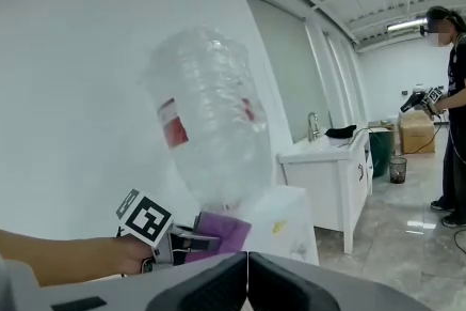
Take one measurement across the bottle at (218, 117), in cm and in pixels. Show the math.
Physical size: about 24.4 cm
Endpoints: (164, 137), (259, 103)
Apparent size = sqrt((259 - 164)^2 + (137 - 103)^2) = 101 px
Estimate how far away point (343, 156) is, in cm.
85.6
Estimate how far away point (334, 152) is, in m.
0.889
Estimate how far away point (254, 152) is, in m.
0.378
